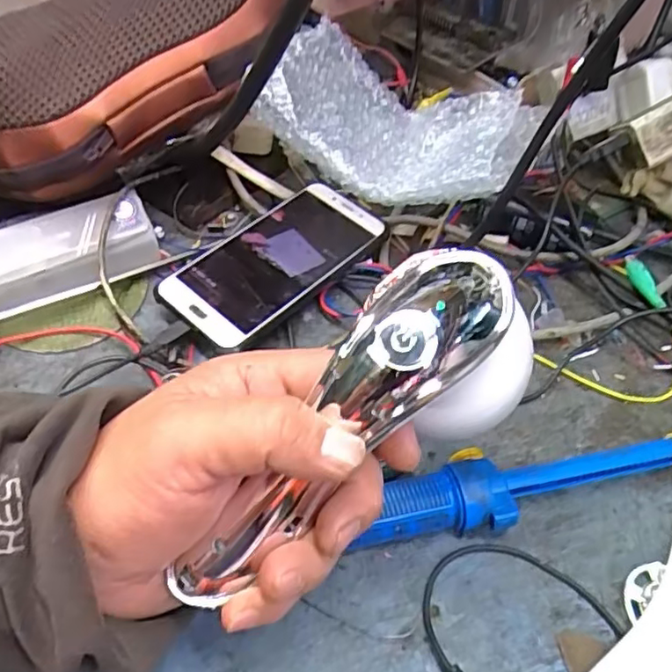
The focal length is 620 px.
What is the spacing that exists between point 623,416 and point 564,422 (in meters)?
0.037

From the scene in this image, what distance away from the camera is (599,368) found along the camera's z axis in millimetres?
399

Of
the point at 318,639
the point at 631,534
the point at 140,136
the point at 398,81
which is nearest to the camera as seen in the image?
the point at 318,639

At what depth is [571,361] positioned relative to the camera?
0.399 m

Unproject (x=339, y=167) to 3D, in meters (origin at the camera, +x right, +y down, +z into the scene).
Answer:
(0.002, -0.104, 0.383)

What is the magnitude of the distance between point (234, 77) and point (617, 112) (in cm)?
28.0

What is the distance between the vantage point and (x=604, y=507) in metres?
0.340

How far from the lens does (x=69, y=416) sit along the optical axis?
0.219 m

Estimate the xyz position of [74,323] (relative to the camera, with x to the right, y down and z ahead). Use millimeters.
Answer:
(-172, -8, 409)

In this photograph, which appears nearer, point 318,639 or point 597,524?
point 318,639

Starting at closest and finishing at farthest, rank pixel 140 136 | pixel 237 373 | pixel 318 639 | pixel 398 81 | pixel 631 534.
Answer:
pixel 237 373 < pixel 318 639 < pixel 631 534 < pixel 140 136 < pixel 398 81

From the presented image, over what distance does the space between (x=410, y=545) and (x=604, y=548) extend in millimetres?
102

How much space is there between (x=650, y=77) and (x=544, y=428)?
10.08 inches

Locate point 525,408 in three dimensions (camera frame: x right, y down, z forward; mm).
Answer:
(115, 44, 379)

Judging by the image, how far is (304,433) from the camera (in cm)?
20.0

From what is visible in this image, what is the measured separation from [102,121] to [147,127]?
30 millimetres

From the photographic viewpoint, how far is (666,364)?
0.399 m

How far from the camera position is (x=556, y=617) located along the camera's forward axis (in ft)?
0.993

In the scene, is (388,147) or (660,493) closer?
(660,493)

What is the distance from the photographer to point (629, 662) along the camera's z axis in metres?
0.281

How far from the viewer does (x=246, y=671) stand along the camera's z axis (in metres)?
0.282

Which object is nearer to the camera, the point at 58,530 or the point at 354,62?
the point at 58,530

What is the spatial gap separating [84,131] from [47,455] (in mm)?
256
